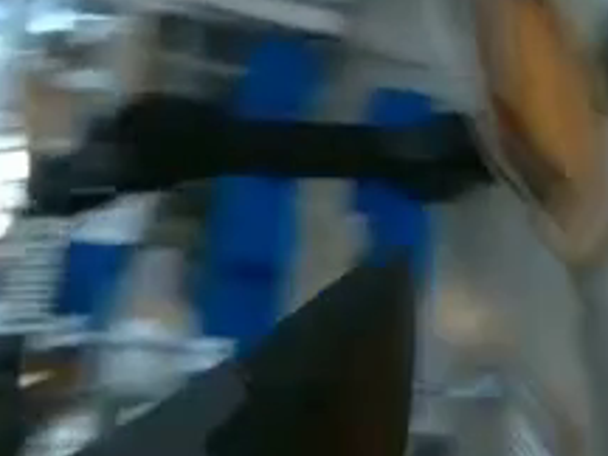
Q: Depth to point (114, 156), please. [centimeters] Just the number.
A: 77.1
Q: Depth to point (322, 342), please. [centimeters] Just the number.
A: 8.1
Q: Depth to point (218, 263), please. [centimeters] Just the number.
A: 316.9
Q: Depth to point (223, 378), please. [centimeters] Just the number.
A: 7.5
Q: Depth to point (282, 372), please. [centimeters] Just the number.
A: 7.5
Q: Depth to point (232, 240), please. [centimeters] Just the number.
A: 318.7
